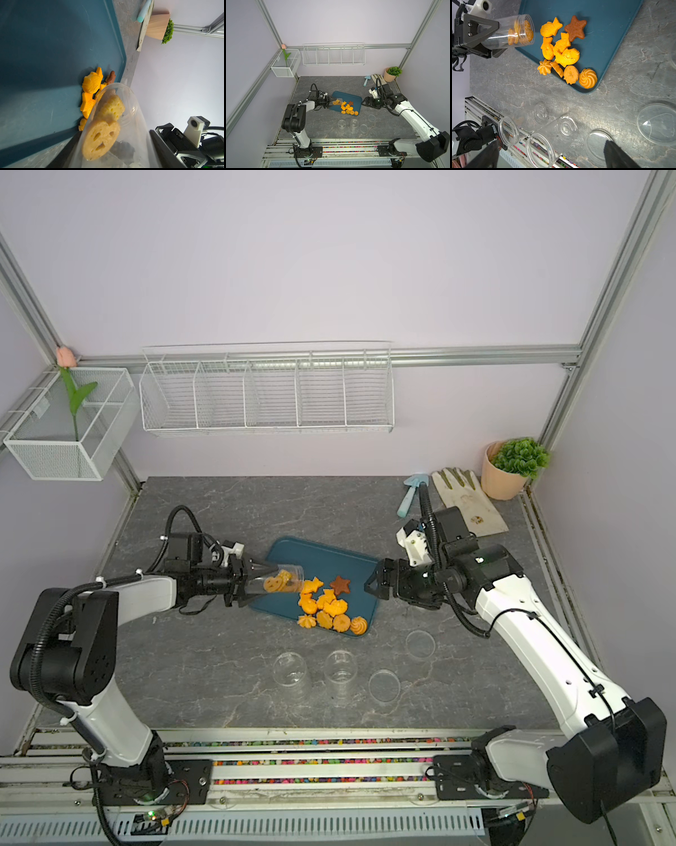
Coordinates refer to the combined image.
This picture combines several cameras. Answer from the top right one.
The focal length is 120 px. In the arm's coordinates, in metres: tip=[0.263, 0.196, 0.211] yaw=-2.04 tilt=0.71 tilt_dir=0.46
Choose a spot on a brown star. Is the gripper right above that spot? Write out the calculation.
Brown star: at (575, 27)
Going straight down, the gripper lands at: (605, 100)
Offset right in the image ≈ -0.063 m
Offset up in the image ≈ 0.146 m
Image right, in the arm's axes = (cos(yaw), sin(yaw)) = (cos(-2.04), sin(-2.04)) = (-0.452, -0.892)
Image up, in the arm's axes = (-sin(yaw), cos(yaw)) = (0.892, -0.452)
Move = offset right × image right + offset up × image up = -0.063 × (-0.452, -0.892) + 0.146 × (0.892, -0.452) = (0.159, -0.010) m
Goal = tip + move = (0.263, 0.196) + (0.159, -0.010) = (0.422, 0.186) m
Length of the move = √(0.159² + (-0.010)²) = 0.159 m
Lined up (within 0.02 m)? 0.159 ≥ 0.02, so no
